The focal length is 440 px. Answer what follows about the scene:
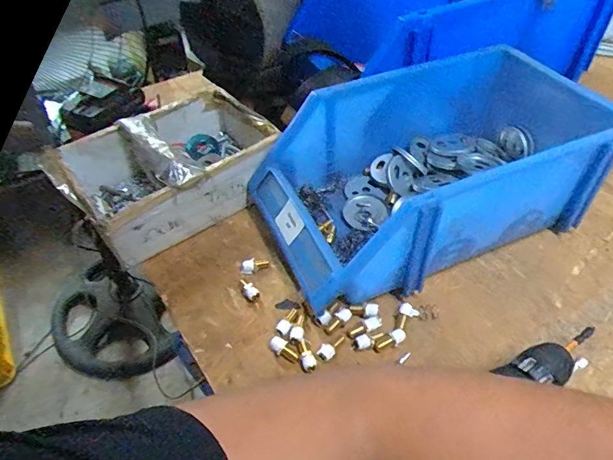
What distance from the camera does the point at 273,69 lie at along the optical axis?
0.679 meters

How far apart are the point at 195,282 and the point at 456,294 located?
261mm

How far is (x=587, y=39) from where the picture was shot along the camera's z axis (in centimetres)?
63.6

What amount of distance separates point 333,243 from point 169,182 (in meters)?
0.180

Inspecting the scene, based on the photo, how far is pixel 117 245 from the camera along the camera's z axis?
17.21 inches

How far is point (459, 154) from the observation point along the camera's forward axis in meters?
0.526

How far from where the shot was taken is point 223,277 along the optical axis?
0.452 m

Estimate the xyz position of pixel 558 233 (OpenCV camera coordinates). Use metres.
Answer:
(0.279, 0.004, 0.486)

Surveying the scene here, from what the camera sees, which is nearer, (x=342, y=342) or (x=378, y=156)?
(x=342, y=342)

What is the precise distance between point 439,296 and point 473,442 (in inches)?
8.47

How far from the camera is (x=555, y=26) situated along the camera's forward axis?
593 millimetres

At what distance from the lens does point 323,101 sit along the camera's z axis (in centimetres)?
46.6

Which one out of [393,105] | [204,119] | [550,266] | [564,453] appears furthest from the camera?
[204,119]

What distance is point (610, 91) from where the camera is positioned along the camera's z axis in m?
0.678

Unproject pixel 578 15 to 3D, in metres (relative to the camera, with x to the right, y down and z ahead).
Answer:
(0.371, -0.292, 0.599)

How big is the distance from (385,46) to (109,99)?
1.316 feet

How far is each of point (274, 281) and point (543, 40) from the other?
0.492 meters

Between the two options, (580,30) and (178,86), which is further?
(178,86)

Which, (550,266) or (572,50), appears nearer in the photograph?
(550,266)

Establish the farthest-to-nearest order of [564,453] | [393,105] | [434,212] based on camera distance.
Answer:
[393,105] → [434,212] → [564,453]

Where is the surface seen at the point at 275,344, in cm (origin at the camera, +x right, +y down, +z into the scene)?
(-2.8, 10.1, 38.8)

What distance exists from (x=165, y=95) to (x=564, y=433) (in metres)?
0.667

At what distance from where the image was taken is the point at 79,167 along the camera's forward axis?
50.6 cm
